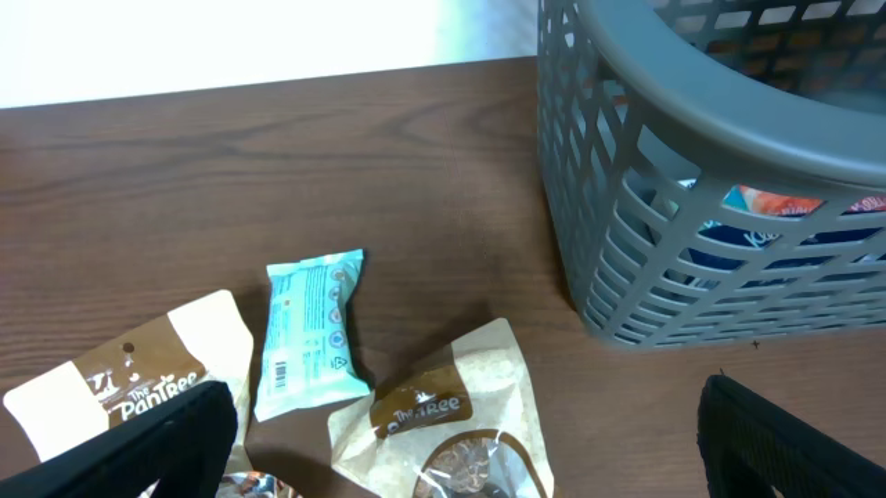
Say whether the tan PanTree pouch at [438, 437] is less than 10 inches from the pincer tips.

yes

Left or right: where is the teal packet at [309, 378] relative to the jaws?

left

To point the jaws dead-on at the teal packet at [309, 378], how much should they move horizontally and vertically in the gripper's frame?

3.9 inches left / 6.1 inches down

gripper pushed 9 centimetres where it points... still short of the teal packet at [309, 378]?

yes

